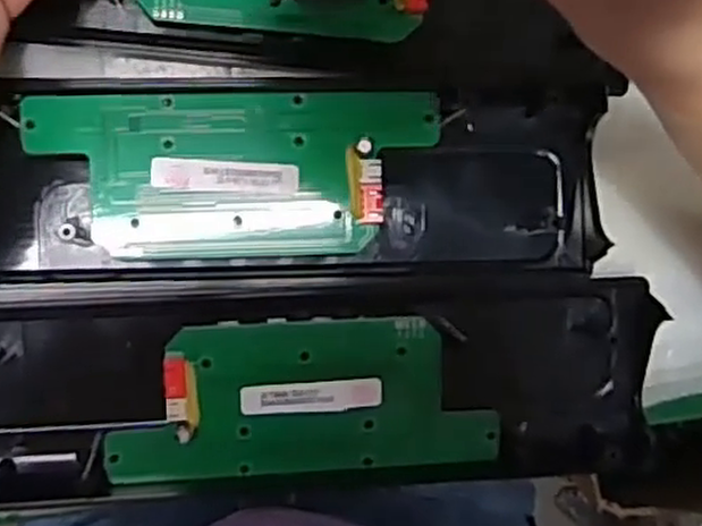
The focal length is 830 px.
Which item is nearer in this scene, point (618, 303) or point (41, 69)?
point (41, 69)

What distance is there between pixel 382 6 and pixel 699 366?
17.9 cm

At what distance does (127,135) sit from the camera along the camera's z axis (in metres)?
0.270

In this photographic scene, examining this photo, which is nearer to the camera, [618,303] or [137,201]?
[137,201]

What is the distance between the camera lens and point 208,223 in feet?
0.903

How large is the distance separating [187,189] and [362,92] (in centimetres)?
6.8

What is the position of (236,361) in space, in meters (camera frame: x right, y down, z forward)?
(-0.040, 0.034, 0.280)

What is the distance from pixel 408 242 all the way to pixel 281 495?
23.6 cm

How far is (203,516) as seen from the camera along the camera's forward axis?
1.491 feet

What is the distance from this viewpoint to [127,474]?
280mm

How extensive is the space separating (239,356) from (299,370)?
21mm

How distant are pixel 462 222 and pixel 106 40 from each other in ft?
0.459

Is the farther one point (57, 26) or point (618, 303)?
point (618, 303)

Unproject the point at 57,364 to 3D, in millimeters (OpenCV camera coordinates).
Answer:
(-102, 35, 278)

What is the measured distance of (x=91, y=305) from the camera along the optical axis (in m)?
0.279

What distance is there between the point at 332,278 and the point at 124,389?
84 mm

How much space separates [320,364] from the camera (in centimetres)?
28.5

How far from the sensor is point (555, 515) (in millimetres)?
1177

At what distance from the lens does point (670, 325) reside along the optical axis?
0.320 m

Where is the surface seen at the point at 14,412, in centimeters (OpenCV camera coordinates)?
(-11.7, 5.2, 27.8)

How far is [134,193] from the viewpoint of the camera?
27.0cm
